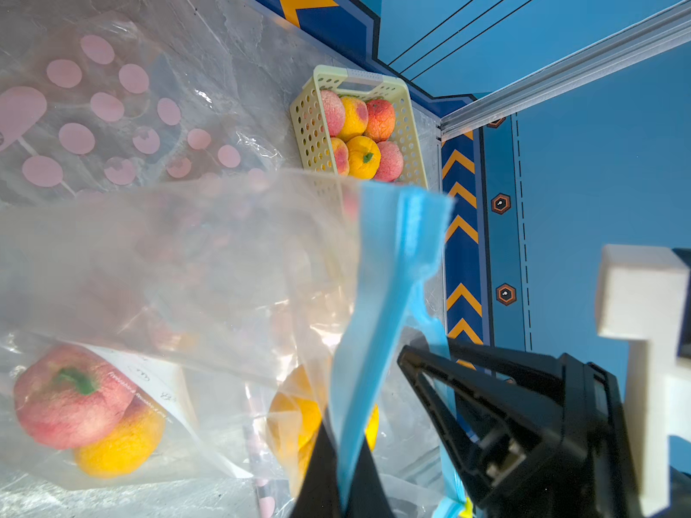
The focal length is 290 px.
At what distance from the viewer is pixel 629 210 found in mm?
516

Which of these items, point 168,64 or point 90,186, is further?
point 168,64

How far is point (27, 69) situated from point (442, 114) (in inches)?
29.62

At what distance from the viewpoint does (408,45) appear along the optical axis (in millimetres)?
532

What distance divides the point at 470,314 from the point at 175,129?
69.8 centimetres

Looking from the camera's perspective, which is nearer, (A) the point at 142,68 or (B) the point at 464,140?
(A) the point at 142,68

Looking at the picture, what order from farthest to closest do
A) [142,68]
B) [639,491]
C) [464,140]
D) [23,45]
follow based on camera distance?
[464,140] > [142,68] > [23,45] > [639,491]

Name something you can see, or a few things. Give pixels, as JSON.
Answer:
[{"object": "zip-top bag", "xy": [206, 269]}]

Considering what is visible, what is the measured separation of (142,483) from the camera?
302mm

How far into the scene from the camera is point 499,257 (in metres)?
0.681

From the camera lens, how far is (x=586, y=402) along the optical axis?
0.142 metres

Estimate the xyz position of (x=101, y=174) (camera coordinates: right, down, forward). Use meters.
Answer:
(-0.245, -0.079, 0.288)

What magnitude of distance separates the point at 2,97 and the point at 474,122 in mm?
800

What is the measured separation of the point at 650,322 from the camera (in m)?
0.106

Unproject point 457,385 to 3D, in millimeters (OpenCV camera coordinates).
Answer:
(59, 63, 156)

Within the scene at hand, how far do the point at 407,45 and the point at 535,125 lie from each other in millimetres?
331

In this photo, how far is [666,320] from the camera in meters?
0.103

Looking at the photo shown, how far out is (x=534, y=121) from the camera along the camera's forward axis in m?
0.634
